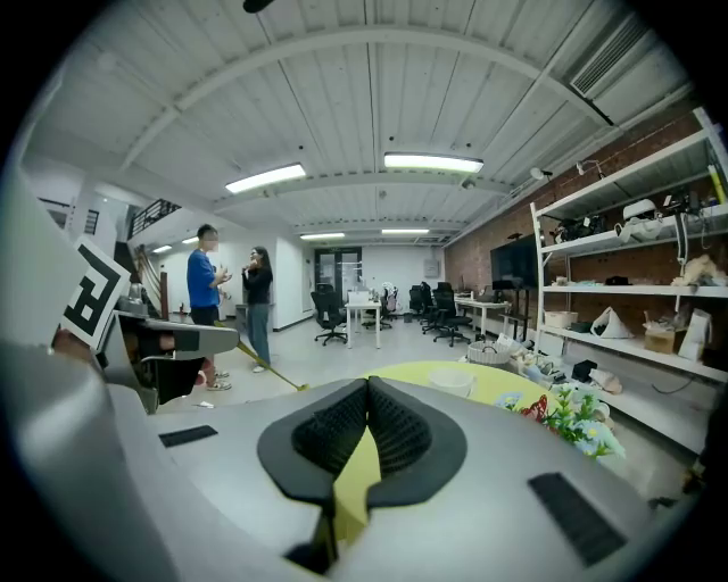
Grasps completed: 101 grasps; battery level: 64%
Work out how far the point at x=427, y=197 is from the camera's viewpoint. [metres] Format: JSON
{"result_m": 3.57}
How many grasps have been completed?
101 grasps
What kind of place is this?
An office or workshop room
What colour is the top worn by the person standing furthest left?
Blue
distance from camera to the point at x=234, y=177, in metres? Format: JSON
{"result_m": 2.32}
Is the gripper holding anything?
No, the gripper doesn't appear to be holding anything.
From where this photo was taken, how far away is the table at x=506, y=384, in metres? Format: JSON
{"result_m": 0.45}
How far does the point at x=383, y=204 sit from the table at x=506, y=384, in metres? Format: JSON
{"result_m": 4.35}
